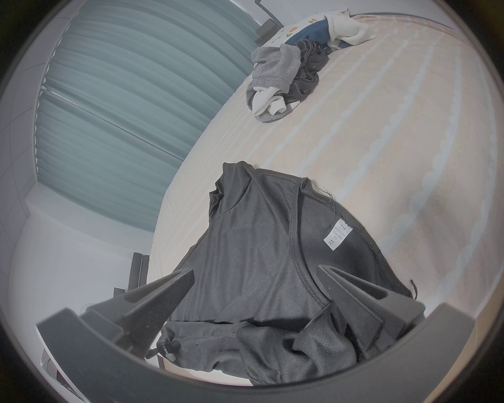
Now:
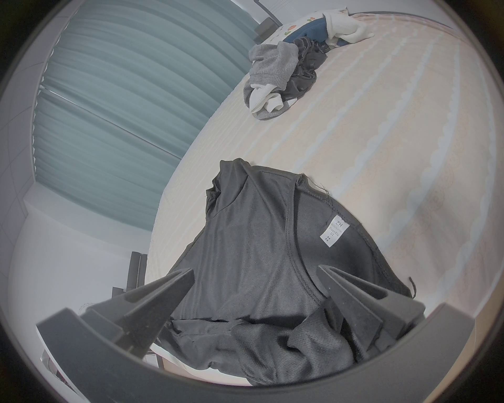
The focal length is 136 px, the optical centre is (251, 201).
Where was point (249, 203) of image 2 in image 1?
[253, 206]
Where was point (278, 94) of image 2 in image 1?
[281, 97]
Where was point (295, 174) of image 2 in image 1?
[298, 178]
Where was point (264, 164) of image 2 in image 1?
[268, 167]
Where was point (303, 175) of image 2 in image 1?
[307, 178]
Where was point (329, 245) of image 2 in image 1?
[333, 249]
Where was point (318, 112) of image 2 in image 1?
[320, 115]
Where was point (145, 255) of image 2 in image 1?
[147, 256]
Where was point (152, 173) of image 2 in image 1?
[154, 174]
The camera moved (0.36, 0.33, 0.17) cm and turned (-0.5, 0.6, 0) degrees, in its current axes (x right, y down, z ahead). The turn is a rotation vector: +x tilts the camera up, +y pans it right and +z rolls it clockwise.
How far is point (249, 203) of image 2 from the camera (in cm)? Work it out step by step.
In image 1: (253, 206)
Lens distortion: small
Corrected for the turn = (253, 206) rotated by (0.5, -0.6, 0) degrees = (252, 205)
Parallax in x = 252 − 249 = 3 px, too small to triangulate
Estimated depth ≈ 23.6 cm
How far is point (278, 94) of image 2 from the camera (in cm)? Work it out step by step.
In image 1: (281, 97)
Lens distortion: too large to triangulate
Estimated depth ≈ 25.3 cm
